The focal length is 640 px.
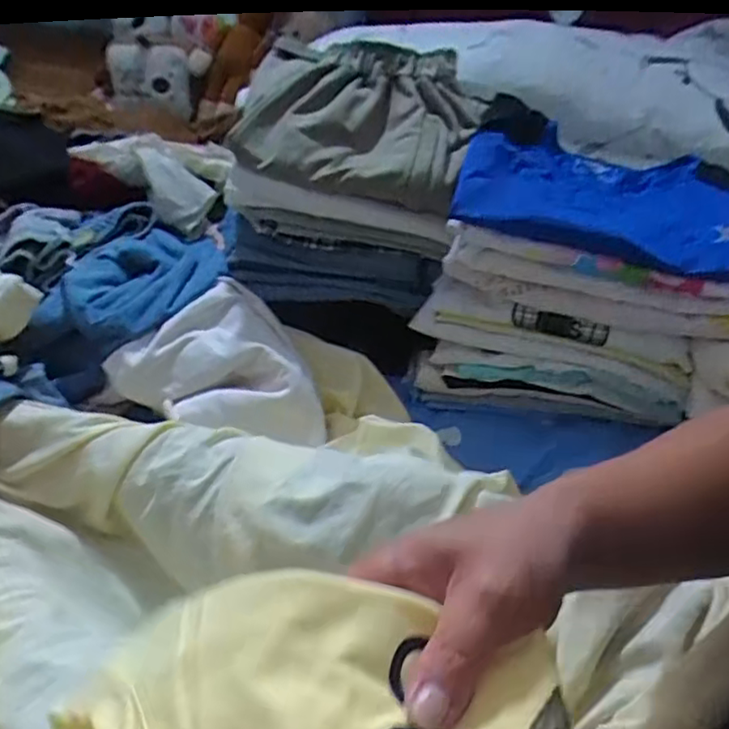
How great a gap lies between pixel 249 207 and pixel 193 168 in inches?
10.31

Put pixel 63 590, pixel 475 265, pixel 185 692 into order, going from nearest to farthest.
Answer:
pixel 185 692
pixel 63 590
pixel 475 265

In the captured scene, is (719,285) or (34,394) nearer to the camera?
(719,285)

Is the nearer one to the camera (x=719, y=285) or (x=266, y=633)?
(x=266, y=633)

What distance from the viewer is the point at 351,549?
44.7 cm

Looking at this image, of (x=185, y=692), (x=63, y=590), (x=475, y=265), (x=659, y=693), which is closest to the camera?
(x=185, y=692)

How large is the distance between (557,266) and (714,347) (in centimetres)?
15.9

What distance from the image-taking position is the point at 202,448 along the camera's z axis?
0.54 m

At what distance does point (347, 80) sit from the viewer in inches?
25.69

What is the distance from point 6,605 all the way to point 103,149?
1.986ft

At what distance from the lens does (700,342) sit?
22.76 inches

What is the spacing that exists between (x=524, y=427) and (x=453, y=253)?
0.23 meters

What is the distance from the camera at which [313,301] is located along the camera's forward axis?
737 mm

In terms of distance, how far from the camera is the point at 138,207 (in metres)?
0.76

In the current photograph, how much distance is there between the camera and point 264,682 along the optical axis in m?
0.23

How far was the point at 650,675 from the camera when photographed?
37.9 centimetres

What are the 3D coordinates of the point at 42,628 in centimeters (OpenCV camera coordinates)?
(-23.6, 19.3, 46.6)

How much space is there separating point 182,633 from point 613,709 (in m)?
0.26

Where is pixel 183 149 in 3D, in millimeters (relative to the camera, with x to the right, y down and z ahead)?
(-255, -303, 896)

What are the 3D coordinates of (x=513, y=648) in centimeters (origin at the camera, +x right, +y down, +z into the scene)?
(5.8, 11.0, 24.7)

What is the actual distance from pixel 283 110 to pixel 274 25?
651 millimetres

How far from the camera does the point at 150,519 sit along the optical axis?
20.85 inches

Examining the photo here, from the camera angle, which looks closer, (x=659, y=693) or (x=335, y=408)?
(x=659, y=693)
